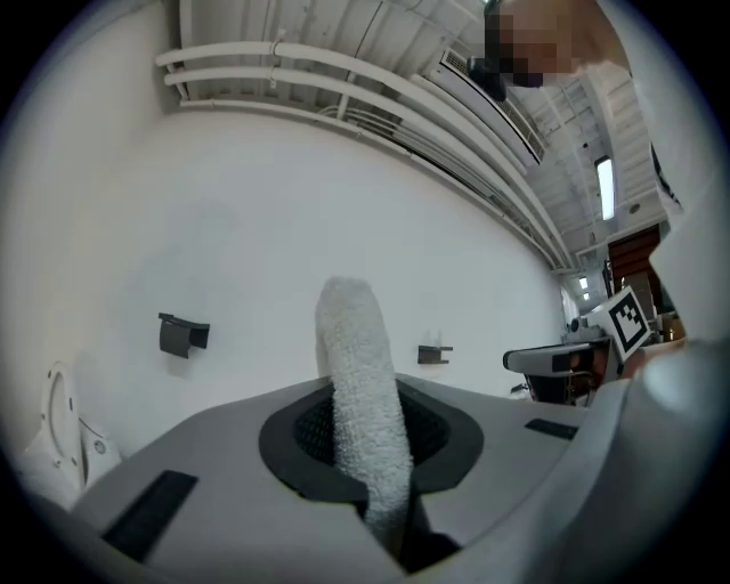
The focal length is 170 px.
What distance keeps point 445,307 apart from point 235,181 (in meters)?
1.464

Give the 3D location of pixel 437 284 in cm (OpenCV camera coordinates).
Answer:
(48.0, -3.9, 107.8)

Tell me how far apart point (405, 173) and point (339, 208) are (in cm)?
75.4

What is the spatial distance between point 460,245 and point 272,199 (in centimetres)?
137.4

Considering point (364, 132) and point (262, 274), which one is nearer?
point (262, 274)

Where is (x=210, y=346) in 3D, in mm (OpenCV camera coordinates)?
(-641, 233, 559)

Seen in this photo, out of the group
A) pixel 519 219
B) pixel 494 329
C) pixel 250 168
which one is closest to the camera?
pixel 250 168

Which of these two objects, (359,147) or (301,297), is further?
(359,147)

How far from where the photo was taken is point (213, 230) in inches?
25.39

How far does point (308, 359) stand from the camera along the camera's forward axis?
0.704 meters

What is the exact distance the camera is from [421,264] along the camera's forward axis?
106.4cm

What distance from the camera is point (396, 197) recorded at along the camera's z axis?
1.124 meters

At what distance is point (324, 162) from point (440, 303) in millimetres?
1200

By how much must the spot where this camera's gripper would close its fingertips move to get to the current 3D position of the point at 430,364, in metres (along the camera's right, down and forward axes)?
(0.376, 0.375, 0.805)

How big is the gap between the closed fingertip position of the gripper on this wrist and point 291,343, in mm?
689

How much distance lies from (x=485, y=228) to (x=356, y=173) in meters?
1.444

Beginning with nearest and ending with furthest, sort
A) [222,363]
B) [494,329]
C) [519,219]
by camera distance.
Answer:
[222,363], [494,329], [519,219]

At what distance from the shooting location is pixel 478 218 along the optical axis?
5.084 feet

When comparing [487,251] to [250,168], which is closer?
[250,168]

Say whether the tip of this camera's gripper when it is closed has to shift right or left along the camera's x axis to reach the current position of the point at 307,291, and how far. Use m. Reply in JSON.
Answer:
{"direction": "left", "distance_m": 0.269}

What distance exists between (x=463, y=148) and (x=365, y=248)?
1.246 meters

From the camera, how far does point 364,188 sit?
103.4 centimetres

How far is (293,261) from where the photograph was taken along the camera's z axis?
0.773 meters

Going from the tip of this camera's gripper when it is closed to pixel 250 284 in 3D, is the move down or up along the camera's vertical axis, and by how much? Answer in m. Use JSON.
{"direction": "up", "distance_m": 0.079}

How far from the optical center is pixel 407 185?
1211 millimetres

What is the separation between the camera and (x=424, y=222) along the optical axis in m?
1.174

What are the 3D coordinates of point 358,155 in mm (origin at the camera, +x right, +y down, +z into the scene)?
(-40, -1010, 1096)
